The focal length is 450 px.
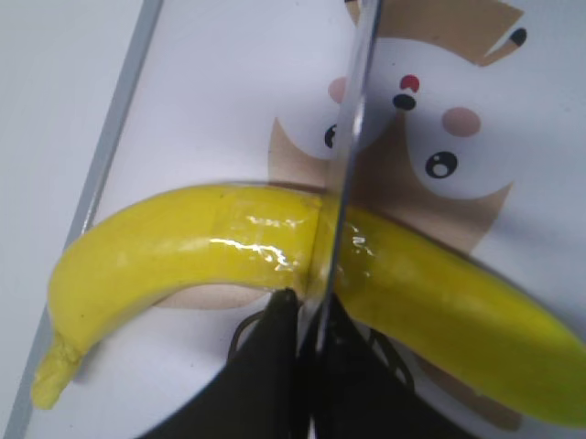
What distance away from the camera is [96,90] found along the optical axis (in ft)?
0.572

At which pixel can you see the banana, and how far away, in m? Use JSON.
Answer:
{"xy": [183, 248], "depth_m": 0.132}

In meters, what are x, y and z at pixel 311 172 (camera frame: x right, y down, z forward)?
(0.007, -0.012, 0.162)

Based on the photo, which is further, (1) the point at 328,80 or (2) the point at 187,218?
(1) the point at 328,80

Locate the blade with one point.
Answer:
(348,138)

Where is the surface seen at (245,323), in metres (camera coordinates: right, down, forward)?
(-0.017, 0.043, 0.161)

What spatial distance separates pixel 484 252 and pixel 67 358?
0.480 ft

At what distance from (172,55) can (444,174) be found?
0.109 m

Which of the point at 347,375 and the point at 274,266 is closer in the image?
the point at 347,375

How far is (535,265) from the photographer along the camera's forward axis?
6.06 inches

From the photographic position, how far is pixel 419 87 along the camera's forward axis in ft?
0.526

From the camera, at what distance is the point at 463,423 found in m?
0.153

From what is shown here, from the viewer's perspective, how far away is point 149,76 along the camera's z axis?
170mm

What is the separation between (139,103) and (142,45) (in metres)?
0.022

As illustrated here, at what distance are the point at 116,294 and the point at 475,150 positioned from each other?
0.127m

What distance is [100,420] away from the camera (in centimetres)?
16.4

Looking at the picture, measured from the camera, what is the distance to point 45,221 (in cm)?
17.4

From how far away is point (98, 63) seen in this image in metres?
0.175

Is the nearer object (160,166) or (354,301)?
(354,301)
